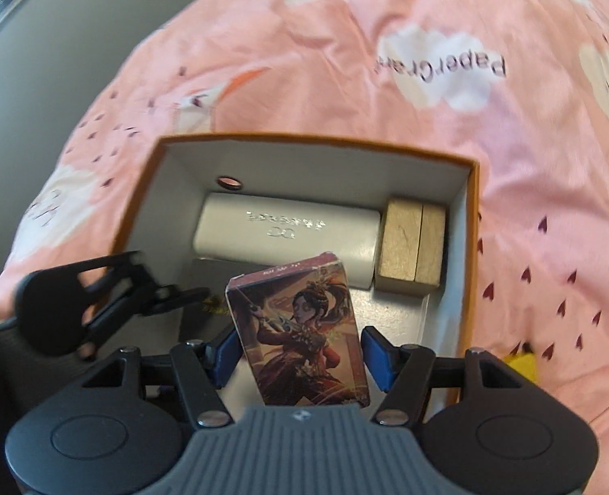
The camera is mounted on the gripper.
1. At what distance from the camera does pixel column 121, row 95 appear? (Unit: cm)
about 37.9 cm
2. At what distance from the camera does pixel column 199, row 396 appear? (Unit: cm)
about 6.3 cm
3. At what distance from the camera does pixel column 63, row 279 appear? (Unit: cm)
about 10.9 cm
4. At what distance from the camera does pixel column 425, row 26 appear? (Unit: cm)
about 26.7 cm
